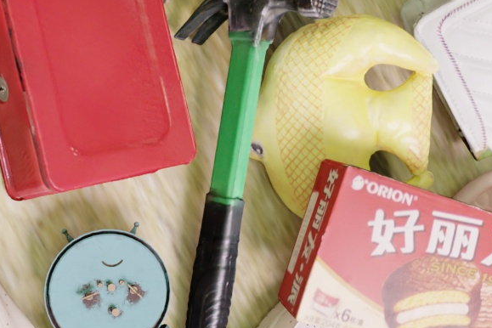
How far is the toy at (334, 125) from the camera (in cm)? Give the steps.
Edge pixels: (303, 26), (302, 215)
True span ≈ 14.4 cm
Span in the image = √((303 - 302)² + (215 - 26)²) = 189 px
Focal length ≈ 780 px
Depth = focal length × true span / span in the image = 780 × 14.4 / 189 = 59.4 cm
